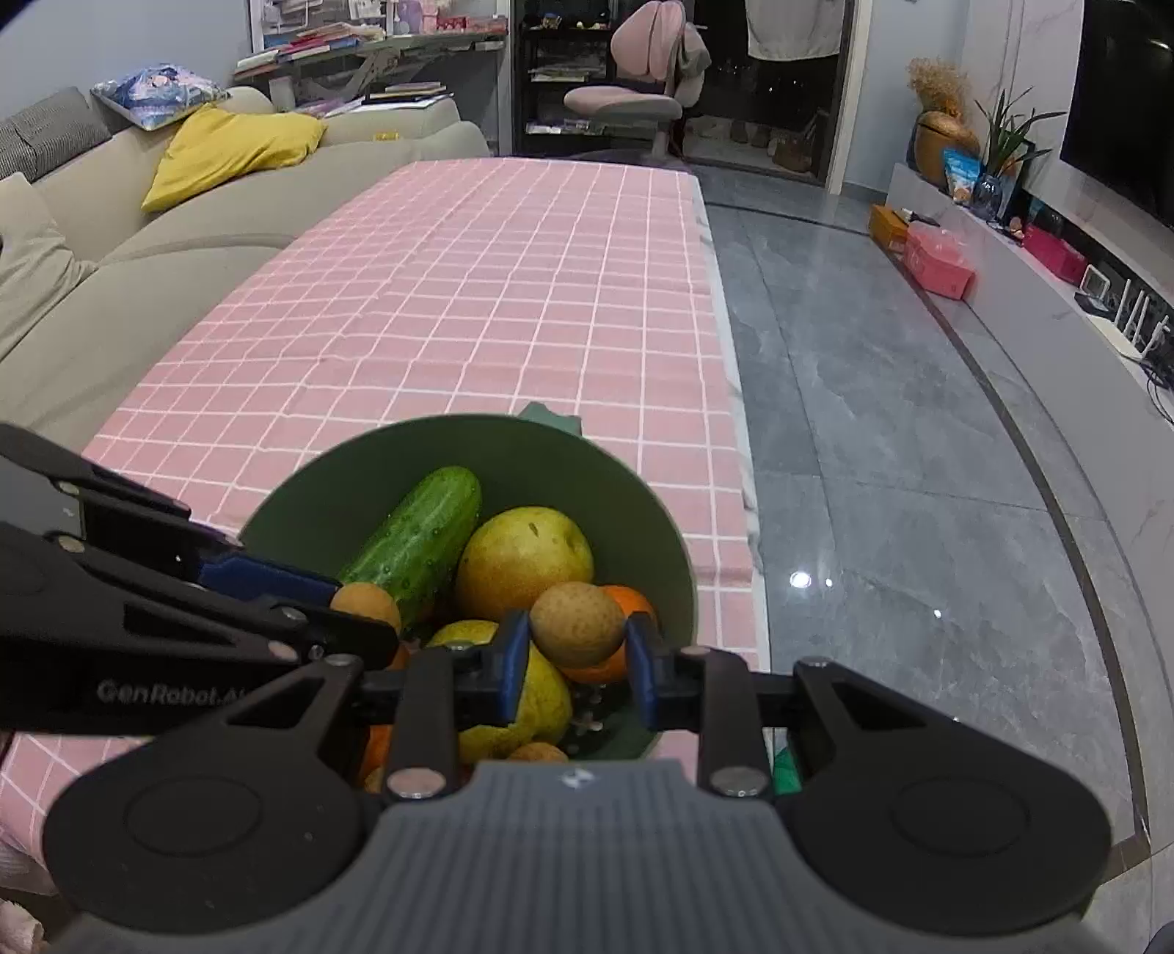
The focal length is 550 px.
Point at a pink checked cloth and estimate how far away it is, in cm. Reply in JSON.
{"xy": [503, 286], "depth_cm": 52.0}
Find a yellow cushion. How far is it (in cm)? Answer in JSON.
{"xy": [213, 147], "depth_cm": 91.9}
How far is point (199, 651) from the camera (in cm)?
8.2
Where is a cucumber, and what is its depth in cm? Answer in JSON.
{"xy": [413, 551], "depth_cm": 21.6}
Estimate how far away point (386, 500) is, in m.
0.259
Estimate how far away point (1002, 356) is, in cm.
128.2
